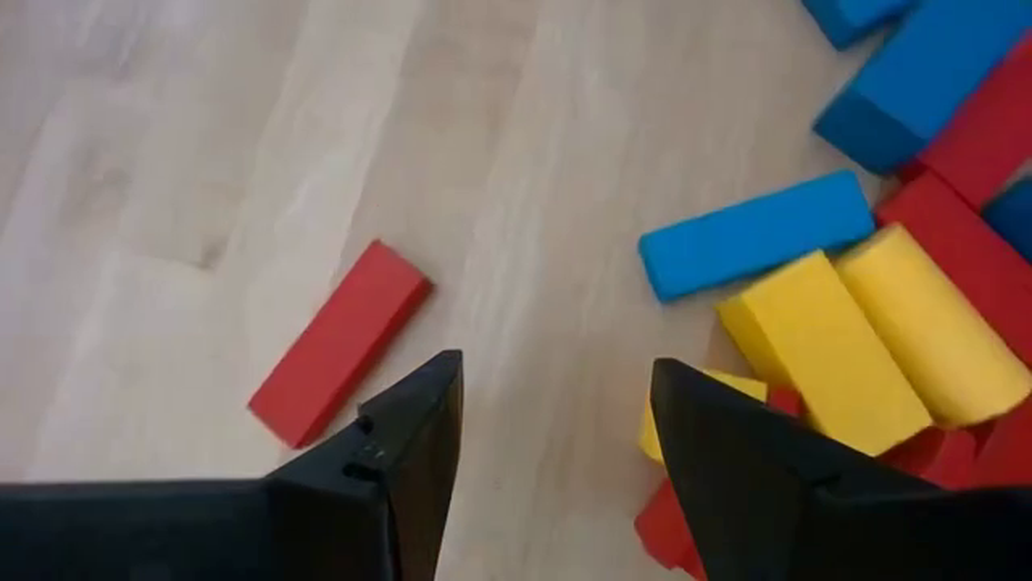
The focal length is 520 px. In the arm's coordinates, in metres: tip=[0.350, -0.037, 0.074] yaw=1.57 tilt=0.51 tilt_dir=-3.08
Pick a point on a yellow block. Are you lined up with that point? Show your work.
Yellow block: pixel (965, 372)
Spot straight below the gripper: (556, 384)
Error right in the image ≈ 0.120 m
Error up in the image ≈ 0.004 m
Image right, in the arm's axes = (cos(yaw), sin(yaw)) = (cos(1.57), sin(1.57)) = (0.001, 1.000)
Image up, in the arm's axes = (-sin(yaw), cos(yaw)) = (-1.000, 0.001)
Move = error right * image right + error up * image up = 0.120 * (0.001, 1.000) + 0.004 * (-1.000, 0.001) = (-0.004, 0.120) m
Target = tip + move = (0.350, -0.037) + (-0.004, 0.120) = (0.346, 0.083) m
Distance to move = sqrt((-0.004)^2 + 0.120^2) = 0.120 m
Lined up (within 0.02 m)? 0.120 >= 0.02, so no
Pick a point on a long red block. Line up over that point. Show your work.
Long red block: pixel (984, 265)
Spot straight below the gripper: (556, 384)
Error right in the image ≈ 0.139 m
Error up in the image ≈ 0.038 m
Image right, in the arm's axes = (cos(yaw), sin(yaw)) = (cos(1.57), sin(1.57)) = (0.001, 1.000)
Image up, in the arm's axes = (-sin(yaw), cos(yaw)) = (-1.000, 0.001)
Move = error right * image right + error up * image up = 0.139 * (0.001, 1.000) + 0.038 * (-1.000, 0.001) = (-0.038, 0.139) m
Target = tip + move = (0.350, -0.037) + (-0.038, 0.139) = (0.312, 0.102) m
Distance to move = sqrt((-0.038)^2 + 0.139^2) = 0.144 m
Lined up before moving (within 0.02 m)? 0.144 >= 0.02, so no
